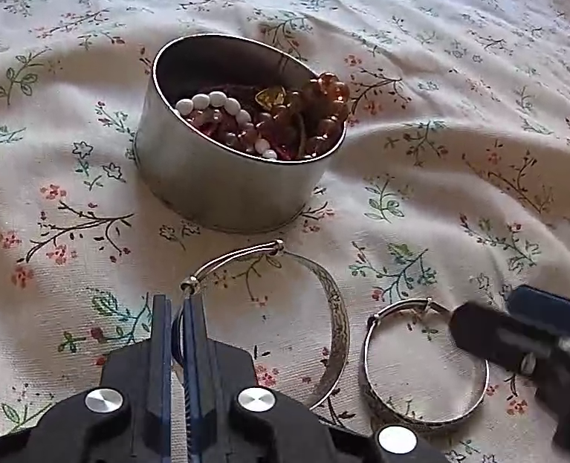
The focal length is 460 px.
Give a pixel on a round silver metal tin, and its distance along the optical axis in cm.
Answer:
(232, 186), 19.5 cm

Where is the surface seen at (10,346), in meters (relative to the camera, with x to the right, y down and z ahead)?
(-0.100, 0.046, 0.146)

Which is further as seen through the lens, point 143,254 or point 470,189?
point 470,189

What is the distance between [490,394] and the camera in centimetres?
18.3

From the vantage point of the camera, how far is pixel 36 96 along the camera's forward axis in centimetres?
21.8

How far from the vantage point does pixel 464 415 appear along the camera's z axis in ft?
0.560

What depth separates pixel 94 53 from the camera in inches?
9.30

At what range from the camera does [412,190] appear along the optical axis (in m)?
0.262

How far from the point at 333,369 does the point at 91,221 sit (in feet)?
0.381

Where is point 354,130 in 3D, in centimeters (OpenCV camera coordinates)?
(4.4, -6.0, 27.6)

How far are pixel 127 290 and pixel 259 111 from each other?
0.127 m

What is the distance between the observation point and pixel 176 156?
19.2 cm

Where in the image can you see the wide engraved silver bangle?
(325, 305)

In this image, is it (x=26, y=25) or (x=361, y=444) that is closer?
(x=361, y=444)

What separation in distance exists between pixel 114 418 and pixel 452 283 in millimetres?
187

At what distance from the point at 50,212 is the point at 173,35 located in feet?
0.495

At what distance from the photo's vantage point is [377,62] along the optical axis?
292 millimetres

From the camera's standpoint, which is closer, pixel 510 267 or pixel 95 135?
pixel 95 135

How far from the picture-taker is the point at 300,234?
224mm
